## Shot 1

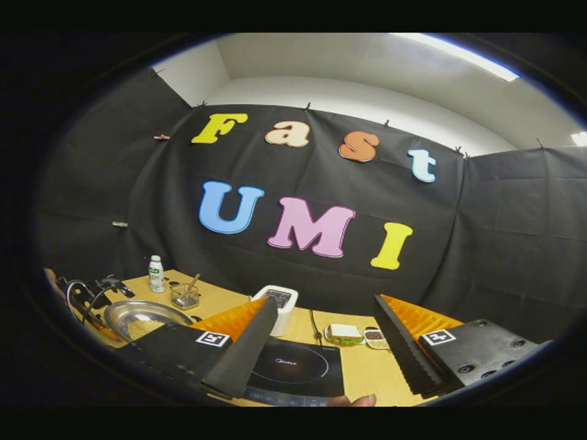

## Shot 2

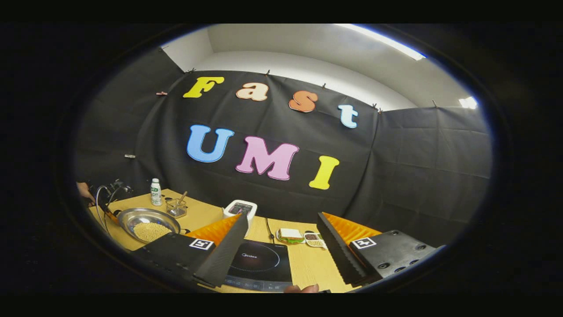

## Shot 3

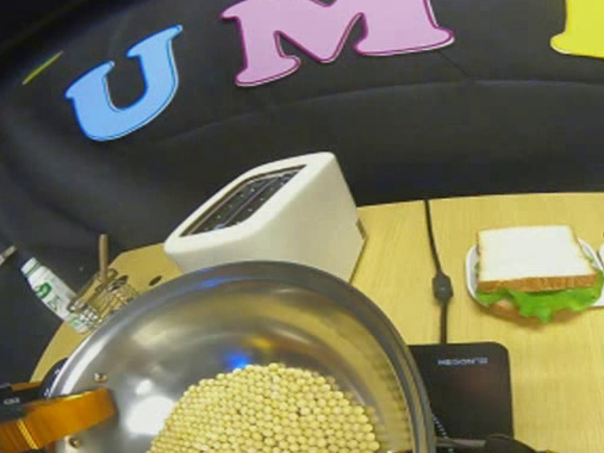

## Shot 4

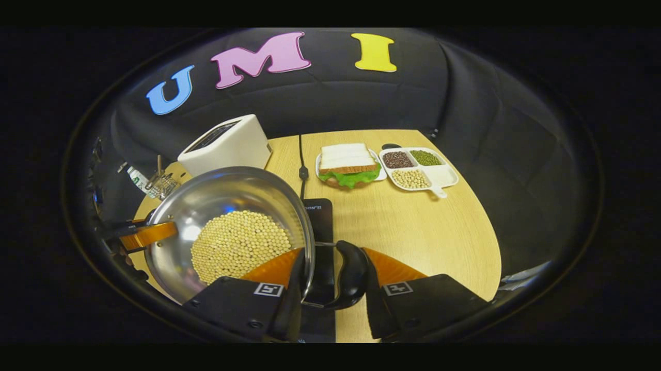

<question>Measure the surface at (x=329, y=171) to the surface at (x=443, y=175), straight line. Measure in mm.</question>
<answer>257 mm</answer>
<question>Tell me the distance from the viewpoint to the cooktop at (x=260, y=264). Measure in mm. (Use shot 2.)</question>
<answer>333 mm</answer>
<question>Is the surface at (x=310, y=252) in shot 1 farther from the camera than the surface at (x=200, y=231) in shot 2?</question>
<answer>Yes</answer>
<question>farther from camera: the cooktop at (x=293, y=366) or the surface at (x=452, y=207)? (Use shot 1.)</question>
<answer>The surface at (x=452, y=207)</answer>
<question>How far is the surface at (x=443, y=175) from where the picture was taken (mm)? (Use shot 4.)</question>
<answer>277 mm</answer>
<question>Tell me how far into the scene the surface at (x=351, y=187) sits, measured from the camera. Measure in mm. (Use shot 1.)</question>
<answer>845 mm</answer>
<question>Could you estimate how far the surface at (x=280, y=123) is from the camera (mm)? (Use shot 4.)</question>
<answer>509 mm</answer>
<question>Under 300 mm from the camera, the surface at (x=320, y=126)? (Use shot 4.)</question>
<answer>No</answer>
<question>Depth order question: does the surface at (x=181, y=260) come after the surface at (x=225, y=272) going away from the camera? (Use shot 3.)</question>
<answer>Yes</answer>
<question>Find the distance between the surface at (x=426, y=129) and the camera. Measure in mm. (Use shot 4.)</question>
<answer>526 mm</answer>
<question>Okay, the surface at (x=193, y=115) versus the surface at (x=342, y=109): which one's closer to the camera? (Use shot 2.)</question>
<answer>The surface at (x=193, y=115)</answer>
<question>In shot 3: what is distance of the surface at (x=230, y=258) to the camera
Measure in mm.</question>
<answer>295 mm</answer>
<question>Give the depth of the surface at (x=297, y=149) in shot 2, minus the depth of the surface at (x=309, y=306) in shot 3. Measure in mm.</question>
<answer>665 mm</answer>
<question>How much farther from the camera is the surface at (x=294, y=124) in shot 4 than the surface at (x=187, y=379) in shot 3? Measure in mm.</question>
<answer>283 mm</answer>
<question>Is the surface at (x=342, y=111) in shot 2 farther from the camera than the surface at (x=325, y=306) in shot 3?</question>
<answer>Yes</answer>
